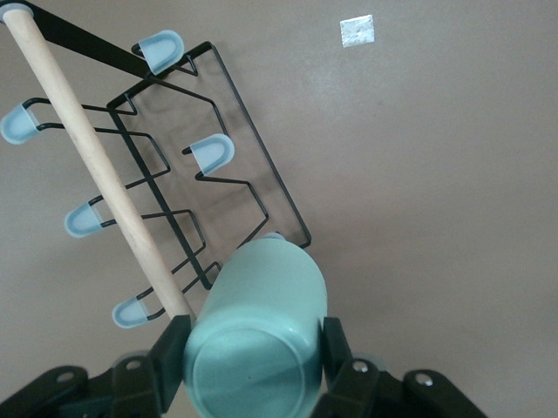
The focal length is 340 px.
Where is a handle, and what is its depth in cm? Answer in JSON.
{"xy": [97, 165], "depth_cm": 19.1}
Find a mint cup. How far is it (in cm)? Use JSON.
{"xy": [262, 331], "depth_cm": 12.5}
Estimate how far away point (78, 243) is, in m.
0.405
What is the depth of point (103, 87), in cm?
36.5
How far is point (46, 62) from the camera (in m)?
0.184
